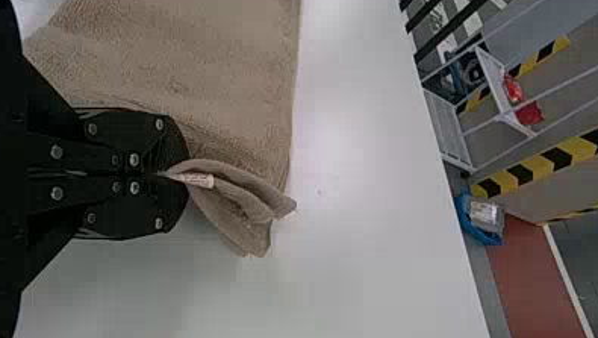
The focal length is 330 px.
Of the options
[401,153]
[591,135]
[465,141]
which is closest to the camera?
[401,153]

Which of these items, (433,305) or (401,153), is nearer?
(433,305)

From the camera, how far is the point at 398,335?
0.259 meters

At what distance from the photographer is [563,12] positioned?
6.063 feet

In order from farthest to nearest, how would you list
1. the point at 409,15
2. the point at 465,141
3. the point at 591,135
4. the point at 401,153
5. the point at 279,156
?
the point at 409,15 > the point at 465,141 > the point at 591,135 > the point at 401,153 > the point at 279,156

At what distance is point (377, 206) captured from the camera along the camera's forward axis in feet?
1.042

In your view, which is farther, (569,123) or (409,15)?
(409,15)

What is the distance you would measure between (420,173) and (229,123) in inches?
9.08

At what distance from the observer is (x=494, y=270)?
1.815 m

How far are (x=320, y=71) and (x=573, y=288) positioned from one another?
279.6 centimetres

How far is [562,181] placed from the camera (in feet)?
5.967

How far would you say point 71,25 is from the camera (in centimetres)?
23.6

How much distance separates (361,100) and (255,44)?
0.457ft

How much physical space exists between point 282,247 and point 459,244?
217 mm

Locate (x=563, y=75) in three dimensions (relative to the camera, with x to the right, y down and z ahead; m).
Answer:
(1.454, -0.516, 1.780)

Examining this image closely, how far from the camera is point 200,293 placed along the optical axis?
0.199 metres

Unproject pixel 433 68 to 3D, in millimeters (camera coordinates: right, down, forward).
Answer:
(1068, -793, 2593)

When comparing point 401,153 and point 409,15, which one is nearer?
point 401,153

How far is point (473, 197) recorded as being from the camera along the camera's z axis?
187.9 cm

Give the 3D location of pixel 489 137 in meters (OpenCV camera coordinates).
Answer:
(1.178, -0.196, 2.011)

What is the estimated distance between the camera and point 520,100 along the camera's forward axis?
5.641 ft

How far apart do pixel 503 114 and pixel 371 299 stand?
66.30 inches

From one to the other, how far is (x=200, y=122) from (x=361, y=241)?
166 mm
